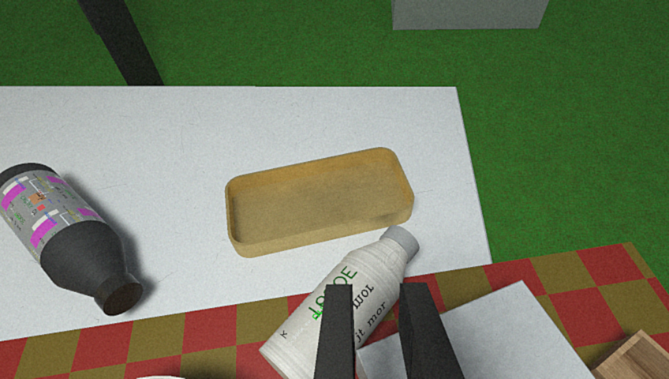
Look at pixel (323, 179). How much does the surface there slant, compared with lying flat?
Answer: 0 deg
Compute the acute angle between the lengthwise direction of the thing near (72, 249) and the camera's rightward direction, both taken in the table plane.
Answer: 40 deg
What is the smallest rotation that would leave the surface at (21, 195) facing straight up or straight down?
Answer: 7 deg
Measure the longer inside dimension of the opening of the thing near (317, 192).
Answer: 16.1 cm
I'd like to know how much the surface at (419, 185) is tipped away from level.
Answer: 0 deg
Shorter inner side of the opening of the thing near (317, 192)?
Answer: 7.3 cm
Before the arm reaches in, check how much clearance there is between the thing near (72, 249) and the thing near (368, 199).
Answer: 7.3 cm
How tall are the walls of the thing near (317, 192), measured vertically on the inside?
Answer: 1.9 cm
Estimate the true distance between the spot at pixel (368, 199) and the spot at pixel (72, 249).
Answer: 24.3 cm
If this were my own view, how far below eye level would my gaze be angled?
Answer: 52 deg
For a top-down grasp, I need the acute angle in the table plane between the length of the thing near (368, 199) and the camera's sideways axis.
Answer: 13 deg
